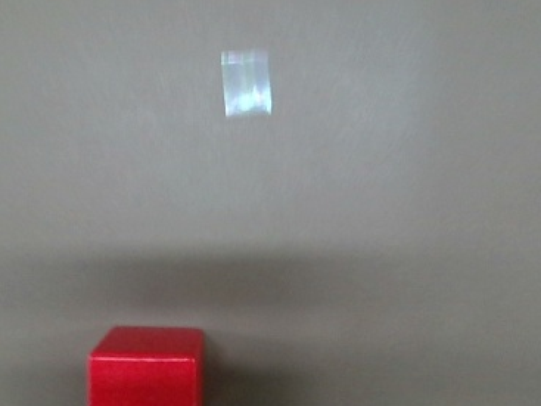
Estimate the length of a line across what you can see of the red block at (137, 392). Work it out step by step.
True size ≈ 5.1 cm
Opposite edges: (89, 391), (201, 394)
Size in pixels = √((201 − 89)² + (394 − 391)²) = 112 px
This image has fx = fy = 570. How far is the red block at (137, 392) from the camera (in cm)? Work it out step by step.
Distance from the camera = focal length × true size / size in pixels = 570 × 5.1 / 112 = 26.0 cm
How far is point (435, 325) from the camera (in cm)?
30.2
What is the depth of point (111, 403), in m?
0.259
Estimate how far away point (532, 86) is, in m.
0.294
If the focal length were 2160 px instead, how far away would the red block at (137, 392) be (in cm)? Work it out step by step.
Distance from the camera = focal length × true size / size in pixels = 2160 × 5.1 / 112 = 98.4 cm
